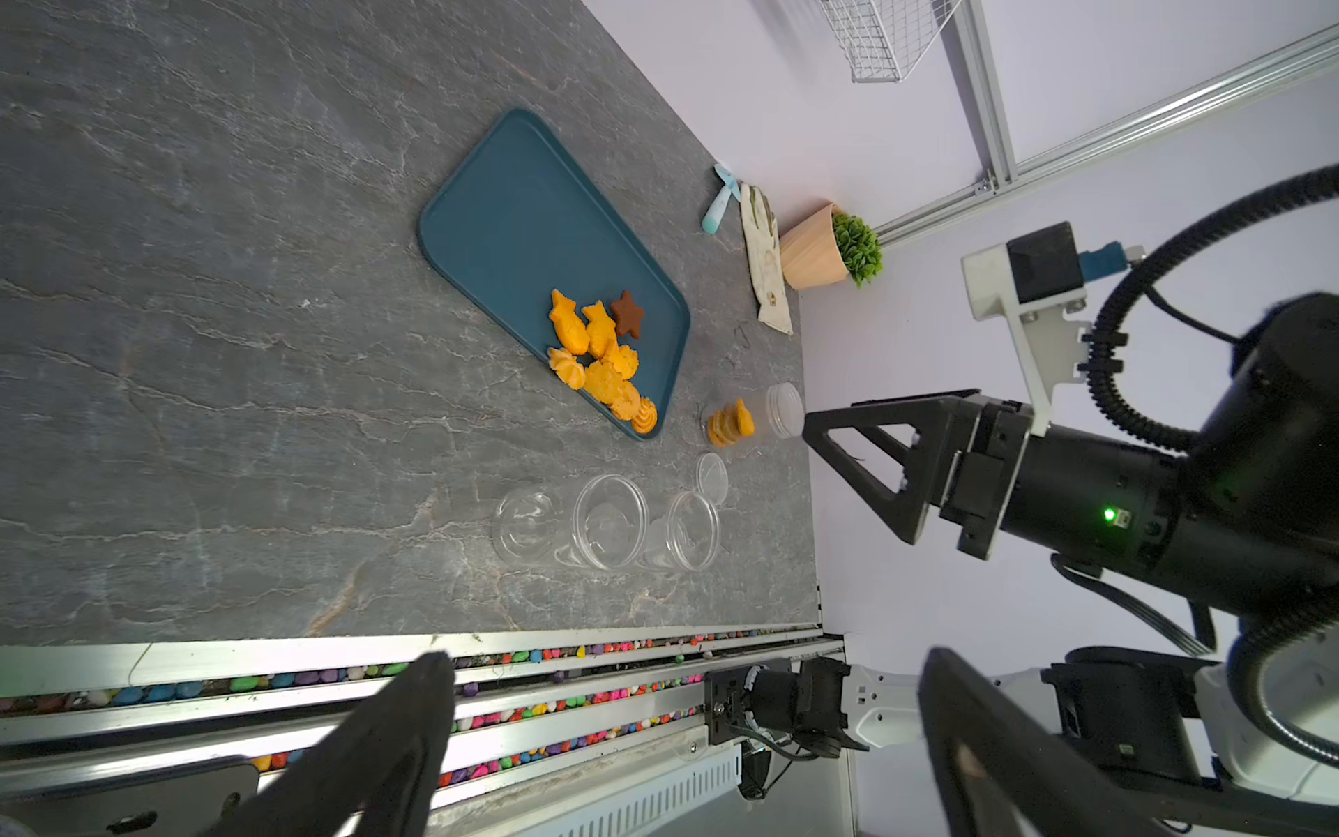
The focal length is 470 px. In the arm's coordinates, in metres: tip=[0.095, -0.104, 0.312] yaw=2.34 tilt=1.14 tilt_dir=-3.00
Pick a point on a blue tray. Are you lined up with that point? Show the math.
Blue tray: pixel (523, 231)
Where the gripper would land if lowered vertically: (267, 630)
Offset right in the image ≈ 0.114 m
Offset up in the image ≈ 0.326 m
Image right, in the arm's axes = (cos(yaw), sin(yaw)) = (cos(2.34), sin(2.34)) = (-0.696, 0.718)
Image up, in the arm's axes = (-sin(yaw), cos(yaw)) = (-0.718, -0.696)
Move = offset right · image right + offset up · image up = 0.114 · (-0.696, 0.718) + 0.326 · (-0.718, -0.696) = (-0.313, -0.145) m
New position = tip + move = (0.095, -0.104) + (-0.313, -0.145) = (-0.218, -0.249) m
Distance to move = √((-0.313)² + (-0.145)²) = 0.345 m
Lined up (within 0.02 m)? 0.345 ≥ 0.02, so no
